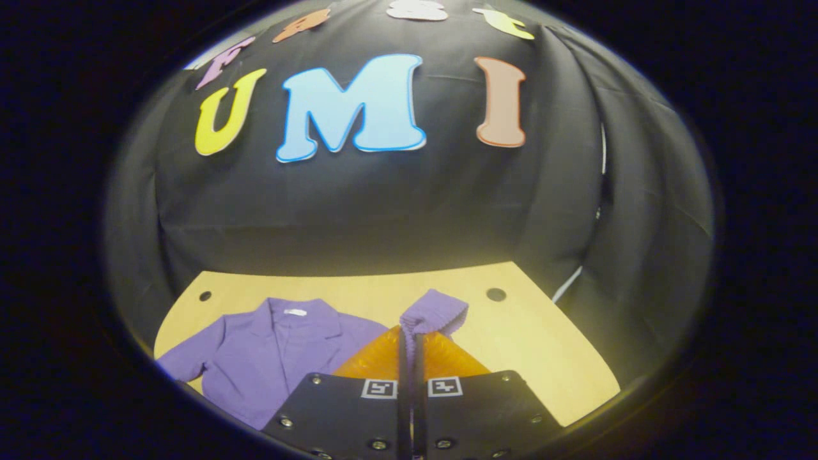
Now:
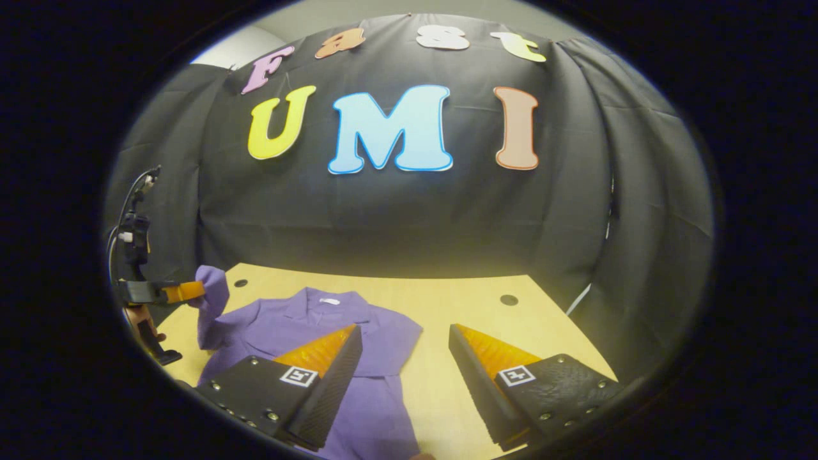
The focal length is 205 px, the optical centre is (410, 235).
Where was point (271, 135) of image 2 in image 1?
[217, 127]
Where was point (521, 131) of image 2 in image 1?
[506, 105]
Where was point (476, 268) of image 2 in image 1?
[456, 259]
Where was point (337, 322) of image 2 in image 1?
[306, 338]
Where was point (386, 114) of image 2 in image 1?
[343, 87]
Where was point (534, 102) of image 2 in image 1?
[521, 75]
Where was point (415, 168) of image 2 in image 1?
[378, 148]
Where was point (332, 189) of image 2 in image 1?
[283, 180]
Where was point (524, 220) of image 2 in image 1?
[508, 204]
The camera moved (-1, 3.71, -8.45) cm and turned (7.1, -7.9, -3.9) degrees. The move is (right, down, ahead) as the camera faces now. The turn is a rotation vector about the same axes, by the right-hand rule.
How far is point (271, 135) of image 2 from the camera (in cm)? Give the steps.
In image 1: (217, 127)
Lens distortion: too large to triangulate
Estimated depth ≈ 51.9 cm
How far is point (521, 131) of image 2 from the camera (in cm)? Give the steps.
In image 1: (506, 105)
Lens distortion: too large to triangulate
Estimated depth ≈ 45.0 cm
